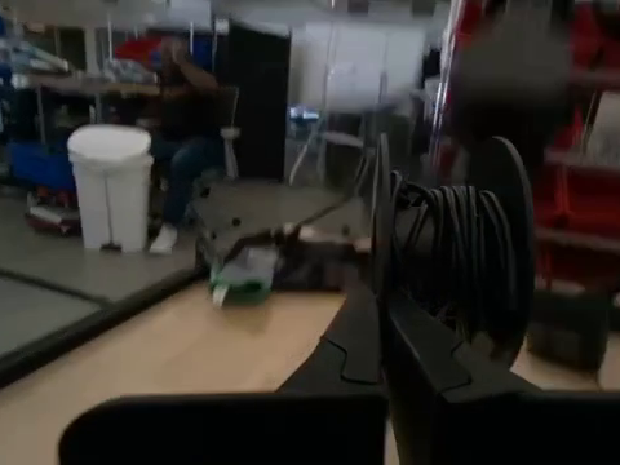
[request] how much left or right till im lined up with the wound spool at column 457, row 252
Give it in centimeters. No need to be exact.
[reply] 2 to the right
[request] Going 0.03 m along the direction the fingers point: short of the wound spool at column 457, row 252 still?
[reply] No
